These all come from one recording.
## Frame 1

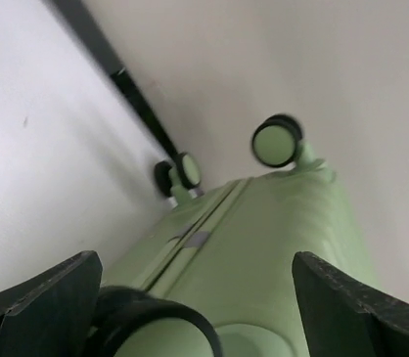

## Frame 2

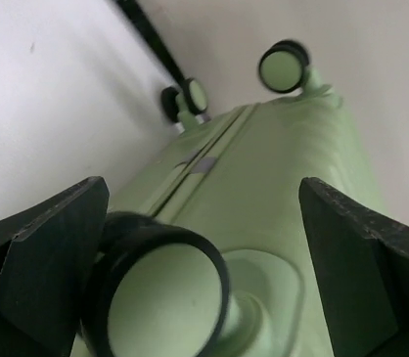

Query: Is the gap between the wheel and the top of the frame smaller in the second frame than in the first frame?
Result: yes
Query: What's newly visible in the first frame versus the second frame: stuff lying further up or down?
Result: up
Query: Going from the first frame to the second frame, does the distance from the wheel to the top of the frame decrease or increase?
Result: decrease
